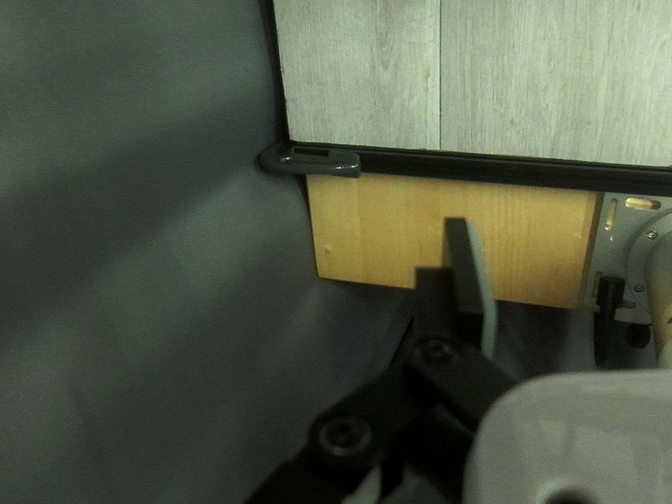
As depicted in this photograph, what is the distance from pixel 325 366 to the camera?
66.5 cm

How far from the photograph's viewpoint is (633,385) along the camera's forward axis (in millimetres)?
76

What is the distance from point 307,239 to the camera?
62.0 cm

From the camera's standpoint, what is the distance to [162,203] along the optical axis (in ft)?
1.475

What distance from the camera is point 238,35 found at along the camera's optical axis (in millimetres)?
514

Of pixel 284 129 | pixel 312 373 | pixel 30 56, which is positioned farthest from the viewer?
pixel 312 373

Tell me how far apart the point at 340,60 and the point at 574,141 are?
0.219 m

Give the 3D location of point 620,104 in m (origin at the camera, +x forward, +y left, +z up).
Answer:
(0.450, -0.231, 0.120)

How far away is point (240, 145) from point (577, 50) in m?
0.295

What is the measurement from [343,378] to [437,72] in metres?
0.377

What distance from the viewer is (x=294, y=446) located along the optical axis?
614 millimetres

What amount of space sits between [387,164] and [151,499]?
1.095 feet

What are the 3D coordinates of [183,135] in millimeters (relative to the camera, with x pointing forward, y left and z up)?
(463, 115, 89)

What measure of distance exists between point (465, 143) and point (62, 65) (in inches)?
12.40

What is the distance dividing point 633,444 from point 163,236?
417 millimetres

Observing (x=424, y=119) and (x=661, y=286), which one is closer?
(x=661, y=286)

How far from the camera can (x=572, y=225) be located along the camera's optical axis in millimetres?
510

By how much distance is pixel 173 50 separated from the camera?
450 millimetres

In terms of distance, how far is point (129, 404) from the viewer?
427 millimetres

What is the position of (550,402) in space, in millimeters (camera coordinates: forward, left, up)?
(75, -29, -20)

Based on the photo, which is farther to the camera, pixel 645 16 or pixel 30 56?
pixel 645 16

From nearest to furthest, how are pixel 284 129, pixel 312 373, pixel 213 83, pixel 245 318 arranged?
pixel 213 83
pixel 245 318
pixel 284 129
pixel 312 373
